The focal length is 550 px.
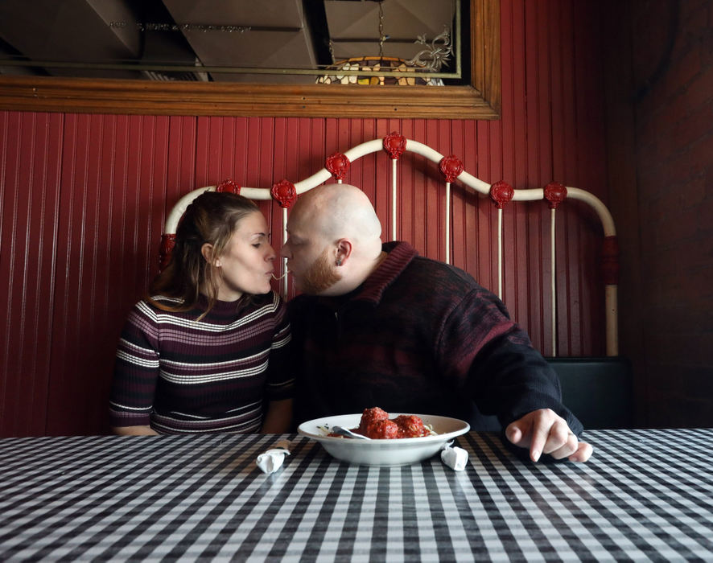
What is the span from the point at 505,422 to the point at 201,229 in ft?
3.36

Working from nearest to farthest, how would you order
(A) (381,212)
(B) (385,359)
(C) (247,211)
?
1. (B) (385,359)
2. (C) (247,211)
3. (A) (381,212)

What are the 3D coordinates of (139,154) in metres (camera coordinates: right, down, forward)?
(-0.77, -0.45, 1.93)

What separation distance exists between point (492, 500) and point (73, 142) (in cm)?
190

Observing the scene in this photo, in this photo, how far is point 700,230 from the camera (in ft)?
4.88

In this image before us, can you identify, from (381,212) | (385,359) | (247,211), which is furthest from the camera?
(381,212)

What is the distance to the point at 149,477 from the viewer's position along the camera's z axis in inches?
28.9

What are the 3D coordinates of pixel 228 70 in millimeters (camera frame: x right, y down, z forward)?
(-451, -748, 1933)

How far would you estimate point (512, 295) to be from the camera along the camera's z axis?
1.90m

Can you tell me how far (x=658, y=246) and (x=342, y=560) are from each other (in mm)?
1574

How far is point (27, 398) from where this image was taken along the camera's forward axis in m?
1.85

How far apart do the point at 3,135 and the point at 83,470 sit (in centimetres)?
164

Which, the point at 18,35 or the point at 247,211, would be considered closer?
the point at 247,211

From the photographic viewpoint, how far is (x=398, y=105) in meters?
1.94

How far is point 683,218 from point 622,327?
465mm

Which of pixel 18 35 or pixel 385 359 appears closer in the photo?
pixel 385 359

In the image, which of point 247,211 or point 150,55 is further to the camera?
point 150,55

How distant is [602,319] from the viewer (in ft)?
6.25

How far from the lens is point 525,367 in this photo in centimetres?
107

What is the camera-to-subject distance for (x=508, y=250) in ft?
6.29

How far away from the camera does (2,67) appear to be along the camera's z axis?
1949mm

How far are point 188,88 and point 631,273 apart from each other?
1652 mm

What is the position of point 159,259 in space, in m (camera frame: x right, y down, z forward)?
(-0.68, -0.08, 1.88)
